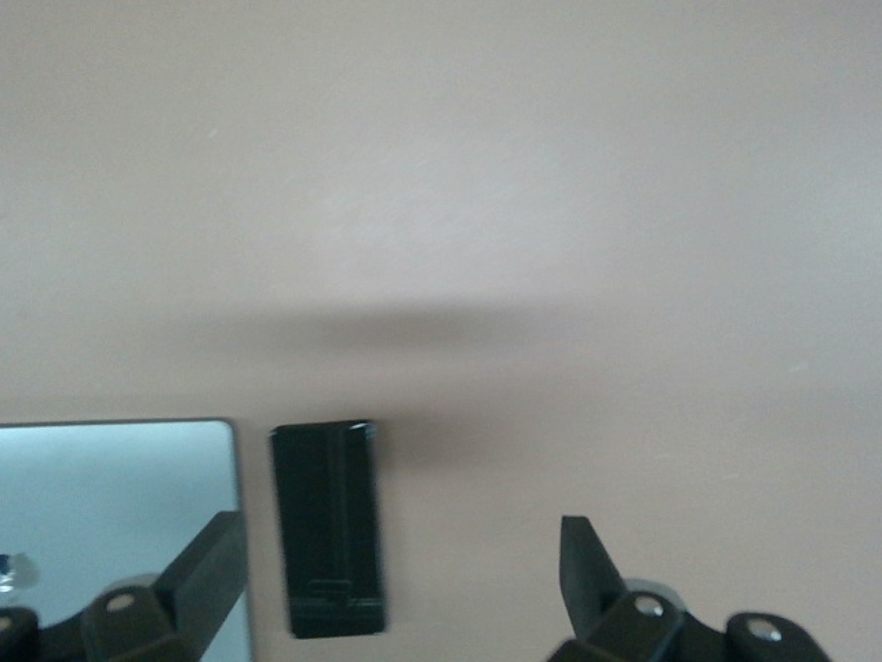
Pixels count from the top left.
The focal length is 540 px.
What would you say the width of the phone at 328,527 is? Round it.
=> ~7 cm
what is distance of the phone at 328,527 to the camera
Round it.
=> ~38 cm
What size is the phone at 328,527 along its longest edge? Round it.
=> ~16 cm
